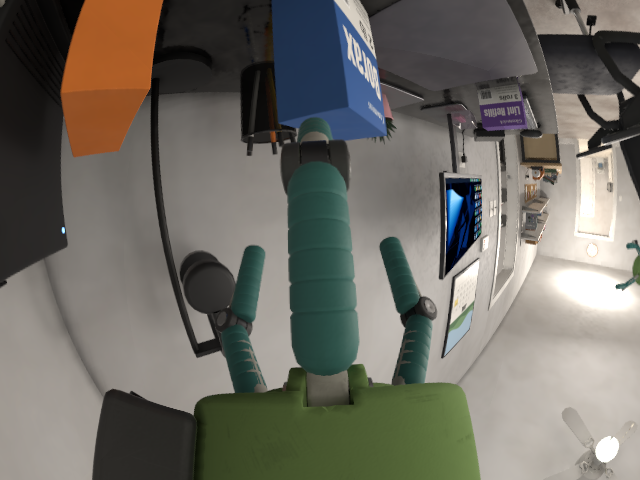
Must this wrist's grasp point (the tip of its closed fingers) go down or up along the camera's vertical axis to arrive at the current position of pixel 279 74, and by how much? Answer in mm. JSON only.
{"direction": "up", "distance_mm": 125}

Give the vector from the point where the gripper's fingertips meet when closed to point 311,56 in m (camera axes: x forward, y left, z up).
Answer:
(0.022, 0.007, 0.130)

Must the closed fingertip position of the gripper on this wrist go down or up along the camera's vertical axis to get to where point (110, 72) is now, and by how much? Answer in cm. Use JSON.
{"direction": "up", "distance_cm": 7.3}

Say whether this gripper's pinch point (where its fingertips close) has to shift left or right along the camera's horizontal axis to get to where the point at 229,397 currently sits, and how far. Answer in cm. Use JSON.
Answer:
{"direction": "left", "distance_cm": 1.8}

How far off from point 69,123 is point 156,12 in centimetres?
8.3

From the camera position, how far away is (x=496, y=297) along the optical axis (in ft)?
6.356

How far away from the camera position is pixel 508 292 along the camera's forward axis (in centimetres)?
240.6

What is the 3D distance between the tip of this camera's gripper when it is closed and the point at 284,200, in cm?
47.9

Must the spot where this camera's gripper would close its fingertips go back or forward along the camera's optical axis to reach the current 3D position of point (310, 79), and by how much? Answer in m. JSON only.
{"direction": "forward", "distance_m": 0.028}

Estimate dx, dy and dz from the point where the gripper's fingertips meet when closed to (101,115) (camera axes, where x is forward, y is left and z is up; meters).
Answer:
(-0.037, 0.131, 0.066)

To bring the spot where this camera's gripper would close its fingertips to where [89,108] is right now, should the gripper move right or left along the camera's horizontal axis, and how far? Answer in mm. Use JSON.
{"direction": "left", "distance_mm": 126}

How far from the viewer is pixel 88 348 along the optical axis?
0.345 meters

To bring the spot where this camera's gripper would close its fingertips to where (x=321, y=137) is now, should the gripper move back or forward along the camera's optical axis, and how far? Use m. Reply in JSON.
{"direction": "back", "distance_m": 0.060}

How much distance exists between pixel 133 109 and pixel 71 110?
4.1 cm

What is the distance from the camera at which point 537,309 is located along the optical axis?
2.424 meters

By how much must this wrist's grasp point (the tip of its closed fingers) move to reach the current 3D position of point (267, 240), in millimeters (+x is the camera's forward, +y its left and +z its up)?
(451, 125, -10)

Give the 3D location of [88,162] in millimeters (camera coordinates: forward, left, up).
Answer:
(325, 456, 153)

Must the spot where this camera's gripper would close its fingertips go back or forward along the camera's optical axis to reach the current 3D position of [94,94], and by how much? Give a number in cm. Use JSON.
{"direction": "back", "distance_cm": 6.1}

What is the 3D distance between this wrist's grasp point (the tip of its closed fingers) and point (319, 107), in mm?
92

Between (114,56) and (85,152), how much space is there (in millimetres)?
129
